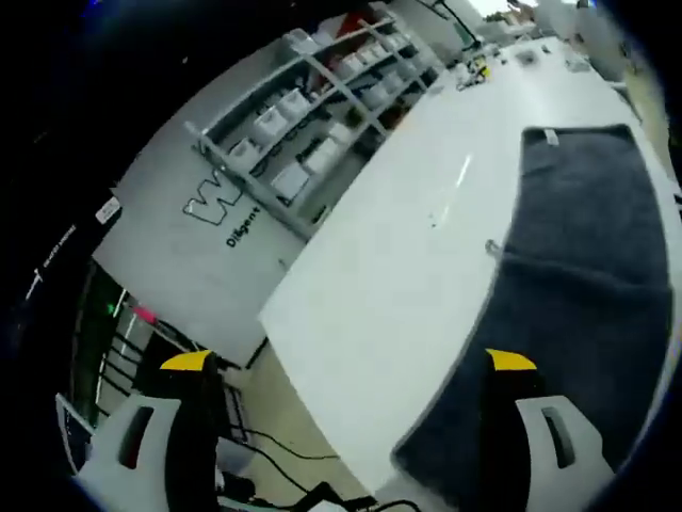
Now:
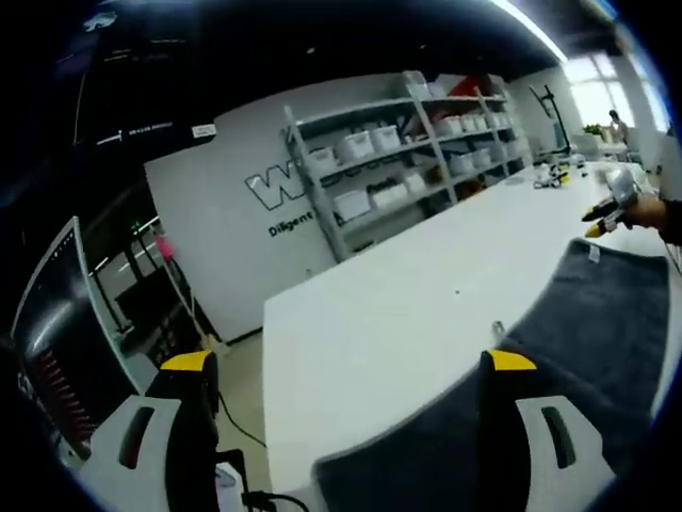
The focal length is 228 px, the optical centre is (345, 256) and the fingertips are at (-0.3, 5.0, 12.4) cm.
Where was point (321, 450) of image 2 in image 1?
[391, 440]
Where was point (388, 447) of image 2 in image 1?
[447, 404]
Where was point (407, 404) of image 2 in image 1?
[443, 355]
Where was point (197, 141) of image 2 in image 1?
[110, 222]
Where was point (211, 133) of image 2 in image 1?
[117, 209]
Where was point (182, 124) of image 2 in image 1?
[87, 217]
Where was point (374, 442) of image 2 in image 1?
[433, 406]
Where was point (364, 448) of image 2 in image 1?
[427, 416]
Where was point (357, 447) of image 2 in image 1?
[421, 417]
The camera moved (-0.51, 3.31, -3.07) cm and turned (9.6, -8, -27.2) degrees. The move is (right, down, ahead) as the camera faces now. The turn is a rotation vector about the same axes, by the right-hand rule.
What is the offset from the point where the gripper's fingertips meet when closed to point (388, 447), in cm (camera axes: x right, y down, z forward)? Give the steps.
Same point in image 1: (447, 404)
Lens distortion: significant, but it mostly cancels in the depth
With the camera's turn undone = (447, 404) rotated by (-9.6, 8, 27.2) degrees = (397, 524)
Parallax in y = 524 − 447 = 77 px
Pixels from centre = 524 − 256 = 268 px
Depth = (focal length × move down − pixels from centre × move ahead) ÷ parallax = (228 × 3.31 − 268 × (-3.07)) ÷ 77 = (754.68 − (-822.76)) ÷ 77 = 1577.44 ÷ 77 = 20.5 cm
Right of the camera ≈ 5.4 cm
Down from the camera ≈ 24.0 cm
From the fingertips = (right, down, depth) − fingertips = (5.4, 24.0, 20.5) − (-0.3, 5.0, 12.4) = (5.7, 19.0, 8.1) cm
Between the fingers? no
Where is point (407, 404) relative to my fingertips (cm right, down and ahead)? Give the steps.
Same point in image 1: (443, 355)
Lens distortion: too large to triangulate
Depth ≈ 27.0 cm
Right of the camera ≈ 9.0 cm
Down from the camera ≈ 21.5 cm
From the fingertips = (right, down, depth) − fingertips = (9.0, 21.5, 27.0) − (-0.3, 5.0, 12.4) = (9.3, 16.5, 14.6) cm
Between the fingers? no
